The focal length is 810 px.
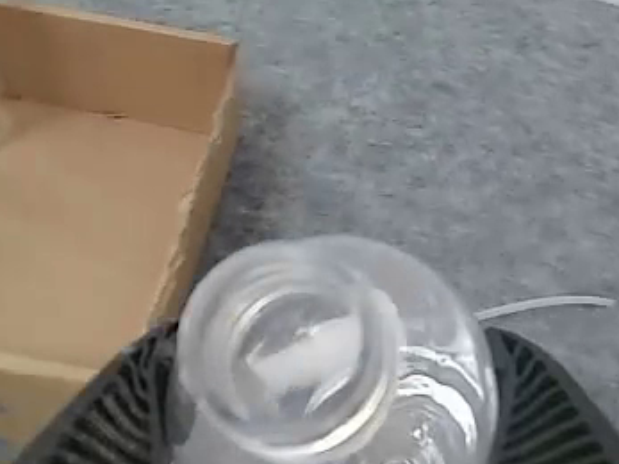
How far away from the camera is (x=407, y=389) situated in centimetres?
11.0

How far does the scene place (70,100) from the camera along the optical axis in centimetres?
33.6

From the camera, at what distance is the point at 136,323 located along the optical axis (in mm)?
285

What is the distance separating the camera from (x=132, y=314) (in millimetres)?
287

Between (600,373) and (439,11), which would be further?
(439,11)

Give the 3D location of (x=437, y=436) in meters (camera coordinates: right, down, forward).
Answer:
(0.017, 0.027, 0.110)

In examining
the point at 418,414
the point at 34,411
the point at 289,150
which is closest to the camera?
the point at 418,414

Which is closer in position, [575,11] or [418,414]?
[418,414]

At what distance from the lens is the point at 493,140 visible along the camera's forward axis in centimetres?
33.9

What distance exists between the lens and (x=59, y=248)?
11.85 inches

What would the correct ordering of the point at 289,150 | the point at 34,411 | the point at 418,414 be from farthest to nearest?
the point at 289,150 → the point at 34,411 → the point at 418,414

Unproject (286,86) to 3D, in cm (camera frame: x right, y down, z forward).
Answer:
(-1.0, -6.4, 35.2)

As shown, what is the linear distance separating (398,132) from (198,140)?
8.4 cm

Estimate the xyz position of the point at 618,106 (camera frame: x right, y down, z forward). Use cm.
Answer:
(13.8, -5.6, 35.3)

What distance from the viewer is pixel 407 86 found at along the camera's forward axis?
356 mm

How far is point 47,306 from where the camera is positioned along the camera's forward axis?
28.8 cm

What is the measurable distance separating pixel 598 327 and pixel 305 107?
14.8 cm

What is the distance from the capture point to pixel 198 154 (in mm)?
327

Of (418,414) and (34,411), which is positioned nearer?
(418,414)

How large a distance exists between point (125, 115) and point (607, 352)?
0.685 ft

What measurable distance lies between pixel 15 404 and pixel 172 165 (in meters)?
0.117

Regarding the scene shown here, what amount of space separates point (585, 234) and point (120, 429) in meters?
0.248
